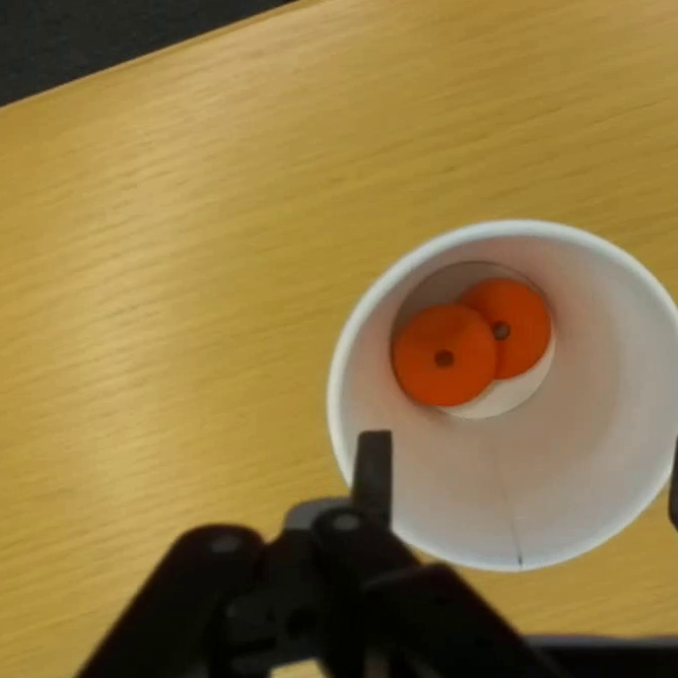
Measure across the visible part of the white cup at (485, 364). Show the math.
Real span ~ 8.7 cm
Edge pixels: (391, 268), (636, 518)
Span in the image = sqrt((636 - 391)**2 + (518 - 268)**2) = 350 px
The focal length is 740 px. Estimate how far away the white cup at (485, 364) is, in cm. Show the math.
Distance from the camera = focal length * real span / span in the image = 740 * 8.7 / 350 = 18.4 cm
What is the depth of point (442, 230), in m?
0.281
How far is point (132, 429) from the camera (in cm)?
29.6
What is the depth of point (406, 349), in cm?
26.4
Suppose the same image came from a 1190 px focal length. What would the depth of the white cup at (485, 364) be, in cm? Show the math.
Distance from the camera = focal length * real span / span in the image = 1190 * 8.7 / 350 = 29.6 cm
